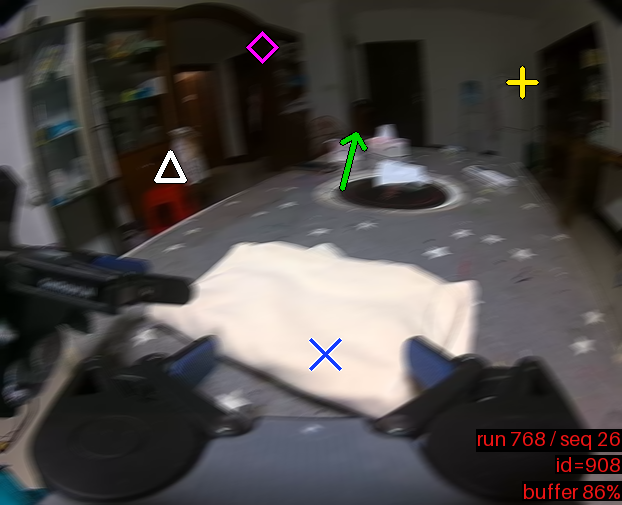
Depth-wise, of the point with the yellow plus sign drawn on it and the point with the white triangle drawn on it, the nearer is the point with the white triangle drawn on it.
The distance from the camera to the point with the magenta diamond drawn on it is 301 cm.
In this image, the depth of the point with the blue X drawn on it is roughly 19 cm.
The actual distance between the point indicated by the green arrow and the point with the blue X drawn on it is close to 456 cm.
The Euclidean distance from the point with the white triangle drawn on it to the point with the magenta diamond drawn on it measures 236 cm.
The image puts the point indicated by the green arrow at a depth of 415 cm.
